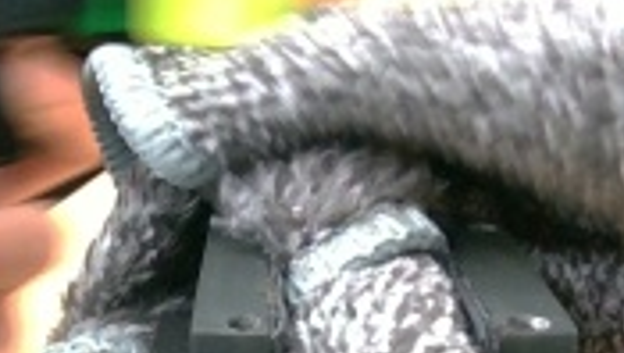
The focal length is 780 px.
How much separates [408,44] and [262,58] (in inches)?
0.65

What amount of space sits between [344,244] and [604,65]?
3.3 centimetres

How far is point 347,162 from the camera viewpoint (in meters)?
0.088

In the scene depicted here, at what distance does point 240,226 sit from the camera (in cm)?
8.8

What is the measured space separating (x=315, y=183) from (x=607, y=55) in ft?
0.109

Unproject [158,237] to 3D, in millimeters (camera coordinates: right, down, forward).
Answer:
(-18, 7, 92)

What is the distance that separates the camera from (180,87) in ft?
0.292

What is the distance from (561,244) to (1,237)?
0.110 m

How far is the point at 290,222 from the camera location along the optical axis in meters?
0.086

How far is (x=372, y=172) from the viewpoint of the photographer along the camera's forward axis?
0.088 m

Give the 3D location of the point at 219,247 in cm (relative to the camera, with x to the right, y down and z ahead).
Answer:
(-1.1, 0.8, 8.8)

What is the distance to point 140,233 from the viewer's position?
0.303ft

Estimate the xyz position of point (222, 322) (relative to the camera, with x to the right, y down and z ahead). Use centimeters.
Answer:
(-0.9, 1.4, 7.5)

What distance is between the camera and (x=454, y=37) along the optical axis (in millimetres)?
85

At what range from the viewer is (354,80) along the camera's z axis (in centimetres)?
8.4

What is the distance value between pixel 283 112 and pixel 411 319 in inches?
1.05

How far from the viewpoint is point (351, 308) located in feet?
0.253

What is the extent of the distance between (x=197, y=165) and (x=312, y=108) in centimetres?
1.4
